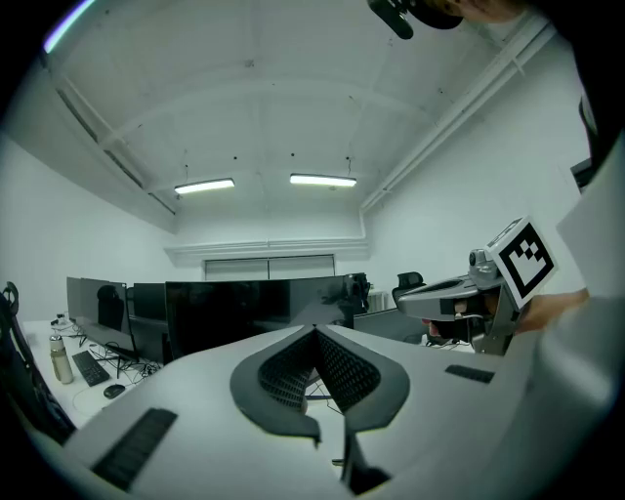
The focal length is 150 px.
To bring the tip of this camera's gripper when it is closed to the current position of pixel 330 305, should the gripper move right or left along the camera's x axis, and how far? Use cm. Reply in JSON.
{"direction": "right", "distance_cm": 5.9}

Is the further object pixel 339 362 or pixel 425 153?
pixel 425 153

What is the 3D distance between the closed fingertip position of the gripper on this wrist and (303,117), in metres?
2.69

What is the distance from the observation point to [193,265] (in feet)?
11.01

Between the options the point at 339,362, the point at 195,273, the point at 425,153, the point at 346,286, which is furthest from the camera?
the point at 195,273

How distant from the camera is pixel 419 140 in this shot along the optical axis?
6.215ft

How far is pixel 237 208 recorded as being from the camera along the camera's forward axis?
11.555 ft

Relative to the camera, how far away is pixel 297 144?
2.28 metres

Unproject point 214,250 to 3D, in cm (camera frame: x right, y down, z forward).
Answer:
(-247.5, 0.8, 333.2)

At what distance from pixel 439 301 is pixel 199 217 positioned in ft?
15.47

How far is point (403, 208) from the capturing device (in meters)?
2.67

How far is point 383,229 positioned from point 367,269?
114.5cm

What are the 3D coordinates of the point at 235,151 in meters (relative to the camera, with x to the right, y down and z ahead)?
(-1.417, -1.828, 2.258)

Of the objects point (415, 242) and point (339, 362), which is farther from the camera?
point (415, 242)

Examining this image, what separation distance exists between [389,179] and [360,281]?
2.17m

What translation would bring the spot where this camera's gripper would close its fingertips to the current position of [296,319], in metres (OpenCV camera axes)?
(-0.055, 0.154, 0.303)

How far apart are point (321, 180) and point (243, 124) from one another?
1.60m

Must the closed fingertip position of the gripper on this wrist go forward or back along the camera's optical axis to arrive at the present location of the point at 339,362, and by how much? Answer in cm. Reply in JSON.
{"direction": "back", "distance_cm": 3.5}

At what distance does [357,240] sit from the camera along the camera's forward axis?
11.883 feet

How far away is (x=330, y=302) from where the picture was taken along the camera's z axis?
1.720ft

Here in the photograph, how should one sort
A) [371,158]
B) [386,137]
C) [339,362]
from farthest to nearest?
[371,158] > [386,137] > [339,362]

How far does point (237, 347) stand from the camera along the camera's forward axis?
70 millimetres

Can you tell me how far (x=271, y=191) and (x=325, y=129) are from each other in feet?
6.41

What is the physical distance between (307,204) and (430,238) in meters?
2.81

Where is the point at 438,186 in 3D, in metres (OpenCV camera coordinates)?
(2.046, -1.039, 1.839)

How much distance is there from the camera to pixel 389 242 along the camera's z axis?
3.16 metres

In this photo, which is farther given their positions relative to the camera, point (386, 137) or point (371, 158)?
point (371, 158)
